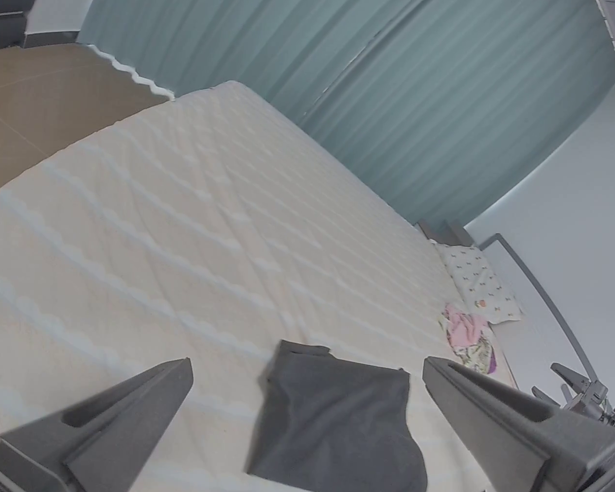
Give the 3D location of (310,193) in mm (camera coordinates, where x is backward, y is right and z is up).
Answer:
(-753, 9, 158)

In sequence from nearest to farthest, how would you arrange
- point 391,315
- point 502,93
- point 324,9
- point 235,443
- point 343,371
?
point 235,443
point 343,371
point 391,315
point 324,9
point 502,93

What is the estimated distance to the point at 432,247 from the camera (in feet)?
5.504

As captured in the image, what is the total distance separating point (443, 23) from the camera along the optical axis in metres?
1.080

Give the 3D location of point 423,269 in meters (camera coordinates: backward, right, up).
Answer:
(-1.139, 0.553, -0.112)

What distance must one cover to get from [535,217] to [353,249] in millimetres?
1772

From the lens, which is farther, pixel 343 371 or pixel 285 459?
pixel 343 371

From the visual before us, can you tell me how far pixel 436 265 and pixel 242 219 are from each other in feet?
4.354

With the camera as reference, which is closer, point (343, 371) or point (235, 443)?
point (235, 443)

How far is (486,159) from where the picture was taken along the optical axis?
1644 mm

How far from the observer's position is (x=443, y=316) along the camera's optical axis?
0.844 m

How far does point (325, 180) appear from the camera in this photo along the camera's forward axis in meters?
0.956

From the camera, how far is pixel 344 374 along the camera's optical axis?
342 millimetres

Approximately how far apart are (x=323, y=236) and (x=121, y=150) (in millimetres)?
467

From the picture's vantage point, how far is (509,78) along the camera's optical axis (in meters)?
1.227

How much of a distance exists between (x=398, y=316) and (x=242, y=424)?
0.518m

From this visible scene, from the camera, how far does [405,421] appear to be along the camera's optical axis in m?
0.375

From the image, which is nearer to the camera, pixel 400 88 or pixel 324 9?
pixel 324 9

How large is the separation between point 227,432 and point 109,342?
144 millimetres

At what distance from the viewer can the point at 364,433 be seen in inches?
11.66

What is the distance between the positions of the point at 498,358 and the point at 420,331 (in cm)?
97.5

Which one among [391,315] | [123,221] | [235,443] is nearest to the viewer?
[235,443]

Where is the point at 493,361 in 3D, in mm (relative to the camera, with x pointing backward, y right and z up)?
(-882, 801, -504)
